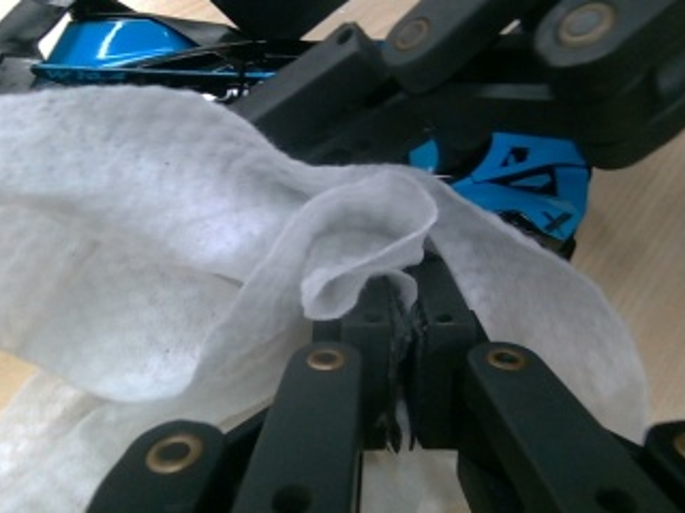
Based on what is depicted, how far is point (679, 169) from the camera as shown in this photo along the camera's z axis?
14.7 cm

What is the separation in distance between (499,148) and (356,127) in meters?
0.057

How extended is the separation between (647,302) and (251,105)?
0.114 meters

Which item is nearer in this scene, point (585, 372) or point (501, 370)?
point (501, 370)

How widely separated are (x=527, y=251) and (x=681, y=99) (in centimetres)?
3.7

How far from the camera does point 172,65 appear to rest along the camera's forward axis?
0.367 ft

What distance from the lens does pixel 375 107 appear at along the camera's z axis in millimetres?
70

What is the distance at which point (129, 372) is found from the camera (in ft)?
0.289

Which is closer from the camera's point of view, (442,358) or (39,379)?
(442,358)

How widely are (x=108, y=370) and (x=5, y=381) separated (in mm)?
34

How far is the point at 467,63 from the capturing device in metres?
0.061

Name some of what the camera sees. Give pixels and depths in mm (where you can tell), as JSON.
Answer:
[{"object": "white wipe", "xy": [135, 212]}, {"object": "car", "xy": [523, 176], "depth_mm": 115}]

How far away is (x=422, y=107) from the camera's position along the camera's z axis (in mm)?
68

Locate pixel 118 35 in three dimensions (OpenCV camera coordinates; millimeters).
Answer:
(-56, -56, 117)

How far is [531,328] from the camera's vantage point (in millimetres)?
85

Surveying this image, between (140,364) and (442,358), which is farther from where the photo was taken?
(140,364)

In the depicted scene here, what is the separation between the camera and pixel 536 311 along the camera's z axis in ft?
0.279

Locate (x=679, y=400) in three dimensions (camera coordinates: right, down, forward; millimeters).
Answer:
(81, 35, 111)
